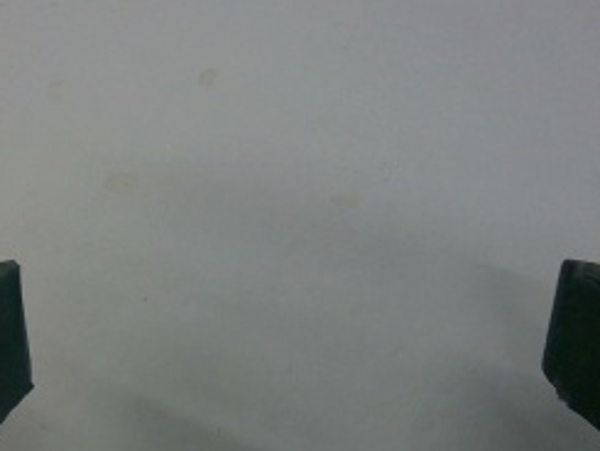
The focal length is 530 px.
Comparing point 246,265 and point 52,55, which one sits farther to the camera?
point 52,55

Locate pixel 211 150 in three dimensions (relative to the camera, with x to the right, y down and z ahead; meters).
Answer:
(-0.024, -0.020, 0.145)

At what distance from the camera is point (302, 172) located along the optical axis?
0.462 ft

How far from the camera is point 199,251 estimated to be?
129 millimetres

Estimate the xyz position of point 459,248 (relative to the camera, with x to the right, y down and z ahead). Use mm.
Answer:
(36, 6, 129)

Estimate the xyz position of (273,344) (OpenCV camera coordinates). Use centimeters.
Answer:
(-0.6, 2.6, 11.6)

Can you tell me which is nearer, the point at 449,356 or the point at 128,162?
the point at 449,356

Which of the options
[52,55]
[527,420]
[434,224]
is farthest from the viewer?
[52,55]

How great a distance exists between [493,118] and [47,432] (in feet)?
0.440

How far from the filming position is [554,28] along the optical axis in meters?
0.168

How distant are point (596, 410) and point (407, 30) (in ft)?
0.400

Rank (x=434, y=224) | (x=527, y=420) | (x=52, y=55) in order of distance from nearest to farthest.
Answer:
(x=527, y=420) < (x=434, y=224) < (x=52, y=55)

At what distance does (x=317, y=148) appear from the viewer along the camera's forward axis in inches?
5.72

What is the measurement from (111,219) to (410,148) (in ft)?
0.263

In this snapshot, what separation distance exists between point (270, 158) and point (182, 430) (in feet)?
0.239

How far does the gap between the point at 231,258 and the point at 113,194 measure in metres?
0.038

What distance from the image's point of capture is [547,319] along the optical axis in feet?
0.393

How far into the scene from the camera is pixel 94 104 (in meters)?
0.156

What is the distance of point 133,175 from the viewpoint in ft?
0.464

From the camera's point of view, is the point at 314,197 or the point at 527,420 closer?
the point at 527,420

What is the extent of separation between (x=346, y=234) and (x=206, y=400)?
0.167ft

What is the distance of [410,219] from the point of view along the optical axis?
0.133 meters

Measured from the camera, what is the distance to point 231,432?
106 millimetres
